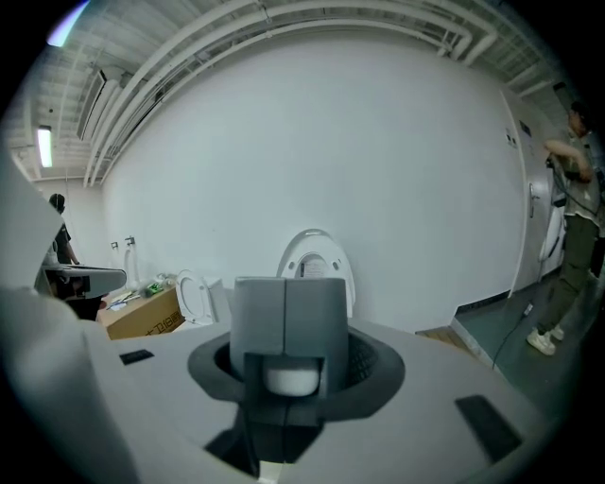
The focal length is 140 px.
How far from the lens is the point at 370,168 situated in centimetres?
68.6

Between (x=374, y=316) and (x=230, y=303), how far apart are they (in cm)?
110.6

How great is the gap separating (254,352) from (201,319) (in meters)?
1.13

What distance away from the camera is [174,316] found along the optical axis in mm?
869

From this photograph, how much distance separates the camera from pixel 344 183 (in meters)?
0.73

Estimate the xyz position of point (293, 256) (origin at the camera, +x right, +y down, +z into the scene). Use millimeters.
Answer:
(-31, 62, 753)

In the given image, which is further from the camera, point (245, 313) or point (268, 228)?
point (268, 228)

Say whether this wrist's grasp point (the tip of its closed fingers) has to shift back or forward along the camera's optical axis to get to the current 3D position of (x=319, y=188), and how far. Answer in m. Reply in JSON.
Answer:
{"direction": "forward", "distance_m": 0.654}

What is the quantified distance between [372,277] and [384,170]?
2.041 ft

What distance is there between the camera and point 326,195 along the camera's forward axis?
0.76m

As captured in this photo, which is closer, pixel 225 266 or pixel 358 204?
pixel 358 204

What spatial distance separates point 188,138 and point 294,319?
1.50 metres

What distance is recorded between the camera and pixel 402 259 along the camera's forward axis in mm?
745

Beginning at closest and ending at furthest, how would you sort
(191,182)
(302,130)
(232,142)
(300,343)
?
(300,343)
(302,130)
(232,142)
(191,182)

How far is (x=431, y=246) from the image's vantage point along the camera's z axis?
27.23 inches

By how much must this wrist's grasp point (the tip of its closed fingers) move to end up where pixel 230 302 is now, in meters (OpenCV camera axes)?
(-0.562, 0.424, 0.960)

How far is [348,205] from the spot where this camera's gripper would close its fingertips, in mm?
750

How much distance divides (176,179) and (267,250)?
1.03 m

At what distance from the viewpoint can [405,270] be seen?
0.75m

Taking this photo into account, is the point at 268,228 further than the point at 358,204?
Yes

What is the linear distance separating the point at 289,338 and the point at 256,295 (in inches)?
1.09

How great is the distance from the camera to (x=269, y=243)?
880 millimetres

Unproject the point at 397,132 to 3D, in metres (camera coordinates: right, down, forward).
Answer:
(0.568, -0.650, 0.605)

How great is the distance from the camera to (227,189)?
865mm

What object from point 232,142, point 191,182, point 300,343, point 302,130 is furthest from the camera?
point 191,182

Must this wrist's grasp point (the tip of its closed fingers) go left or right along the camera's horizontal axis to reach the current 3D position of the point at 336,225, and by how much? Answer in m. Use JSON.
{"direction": "right", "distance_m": 0.213}

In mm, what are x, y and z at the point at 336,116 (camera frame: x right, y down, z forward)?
(214, -747, 655)
